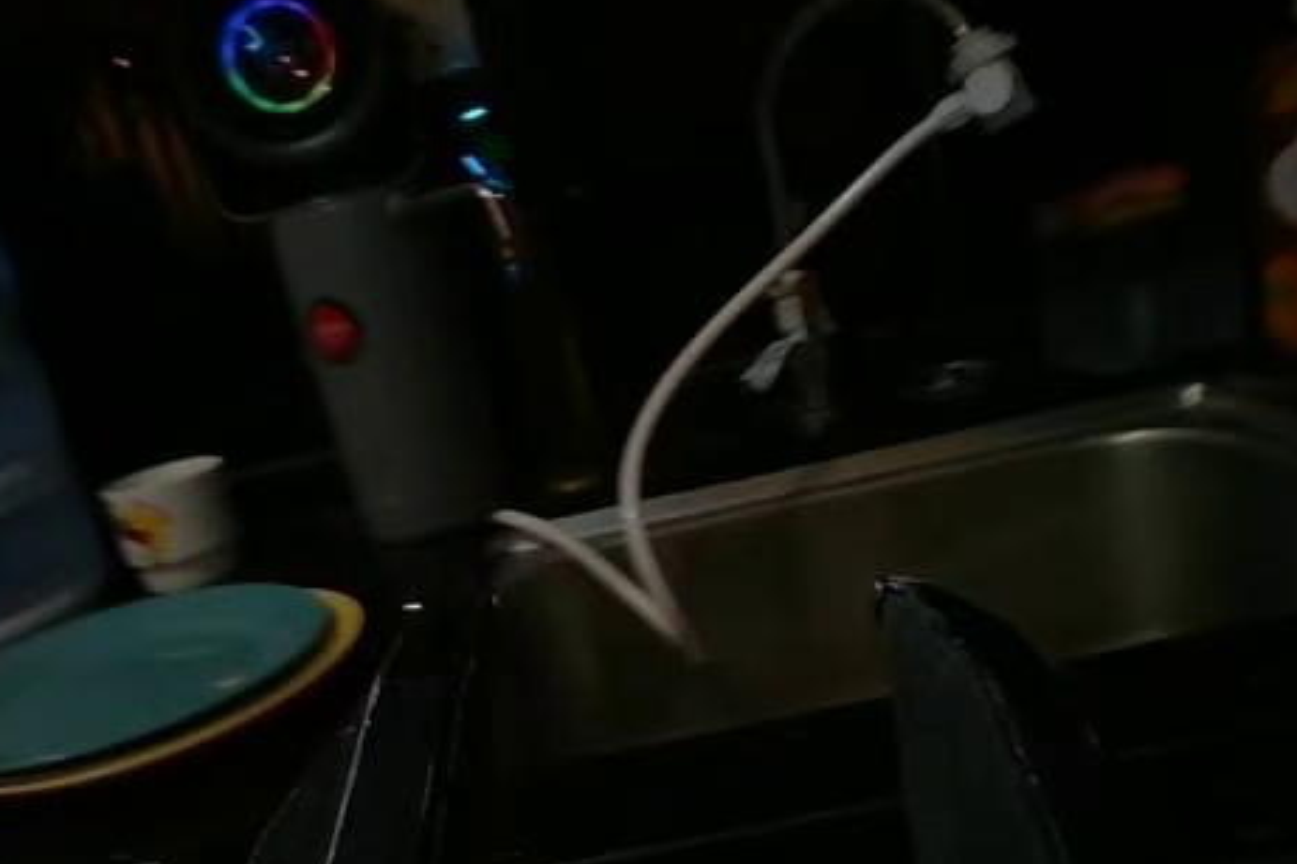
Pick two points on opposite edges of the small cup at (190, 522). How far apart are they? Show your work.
Actual size ≈ 7.9 cm
Edge pixels: (117, 538), (233, 513)
Size in the image = √((233 − 117)² + (538 − 513)²) = 119 px
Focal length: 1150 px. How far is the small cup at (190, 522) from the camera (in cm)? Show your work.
Distance = focal length × actual size ÷ size in the image = 1150 × 7.9 ÷ 119 = 76.3 cm
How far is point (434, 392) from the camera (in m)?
0.783
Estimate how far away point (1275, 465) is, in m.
0.680
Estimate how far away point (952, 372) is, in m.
0.857
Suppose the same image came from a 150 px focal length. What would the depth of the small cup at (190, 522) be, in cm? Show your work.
Distance = focal length × actual size ÷ size in the image = 150 × 7.9 ÷ 119 = 10.0 cm
